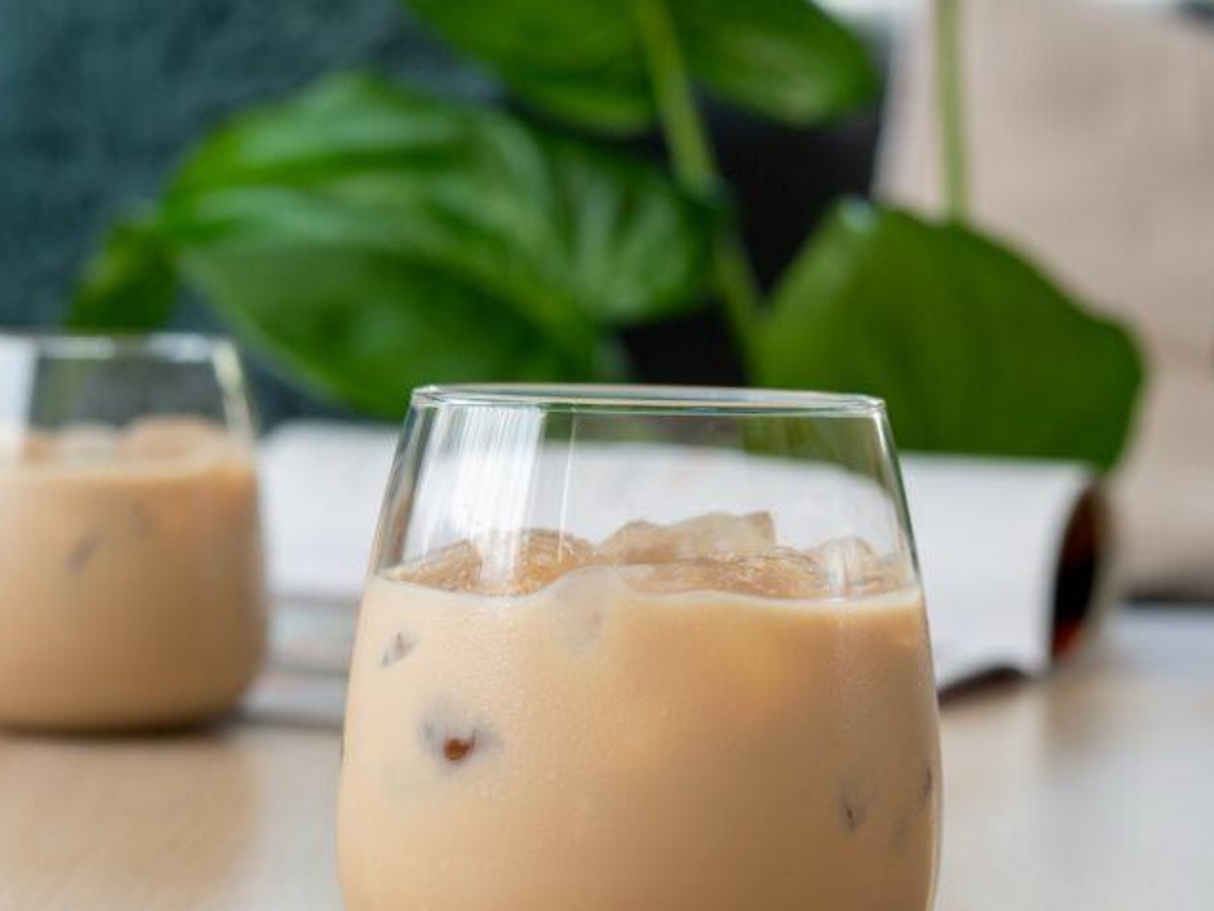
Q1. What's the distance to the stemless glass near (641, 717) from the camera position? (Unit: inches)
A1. 17.8

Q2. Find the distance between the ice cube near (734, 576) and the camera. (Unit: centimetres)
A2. 45.7

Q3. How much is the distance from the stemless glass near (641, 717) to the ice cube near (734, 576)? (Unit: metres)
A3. 0.023

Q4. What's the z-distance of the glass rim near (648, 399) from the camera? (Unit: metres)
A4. 0.467

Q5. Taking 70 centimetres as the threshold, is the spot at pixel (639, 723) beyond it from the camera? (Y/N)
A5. N.

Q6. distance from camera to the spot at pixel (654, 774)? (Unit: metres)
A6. 0.451

